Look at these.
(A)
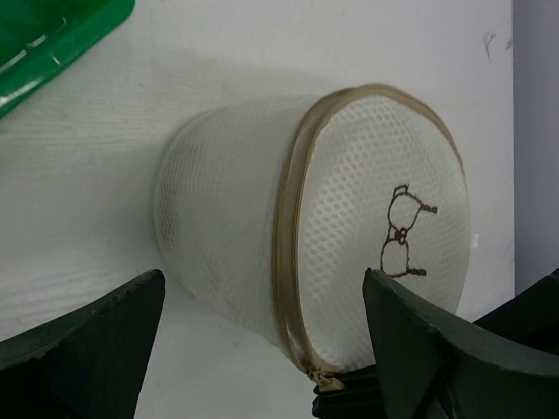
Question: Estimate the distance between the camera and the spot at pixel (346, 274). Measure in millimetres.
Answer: 185

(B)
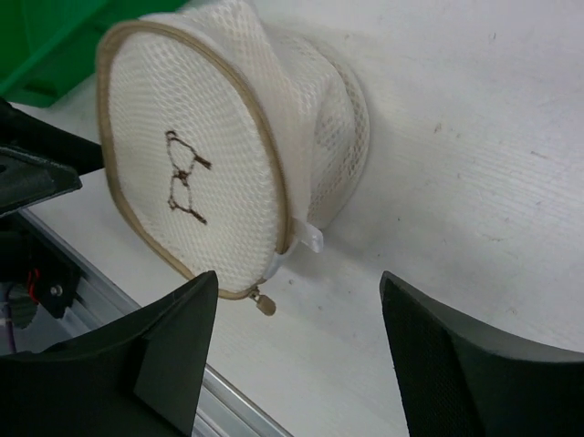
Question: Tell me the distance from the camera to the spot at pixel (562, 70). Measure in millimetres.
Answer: 213

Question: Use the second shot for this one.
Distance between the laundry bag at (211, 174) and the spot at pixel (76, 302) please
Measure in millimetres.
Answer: 338

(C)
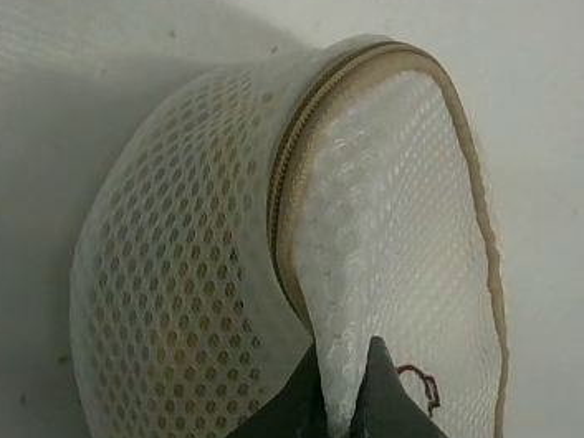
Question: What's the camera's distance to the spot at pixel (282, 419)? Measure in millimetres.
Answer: 98

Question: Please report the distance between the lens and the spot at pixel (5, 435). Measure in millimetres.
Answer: 203

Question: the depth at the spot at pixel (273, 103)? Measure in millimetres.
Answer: 159

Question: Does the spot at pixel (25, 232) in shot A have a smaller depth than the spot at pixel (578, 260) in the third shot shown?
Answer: yep

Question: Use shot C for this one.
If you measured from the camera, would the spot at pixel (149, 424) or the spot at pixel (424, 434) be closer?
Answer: spot at pixel (424, 434)

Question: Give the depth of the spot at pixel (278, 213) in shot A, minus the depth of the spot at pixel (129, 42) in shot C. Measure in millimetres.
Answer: -48

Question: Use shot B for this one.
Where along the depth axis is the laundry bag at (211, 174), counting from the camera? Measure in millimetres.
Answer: 194

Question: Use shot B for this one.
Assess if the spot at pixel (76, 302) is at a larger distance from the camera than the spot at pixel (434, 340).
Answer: yep

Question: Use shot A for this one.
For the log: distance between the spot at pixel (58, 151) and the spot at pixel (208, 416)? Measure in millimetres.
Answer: 225

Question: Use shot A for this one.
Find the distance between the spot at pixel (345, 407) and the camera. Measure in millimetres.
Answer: 180

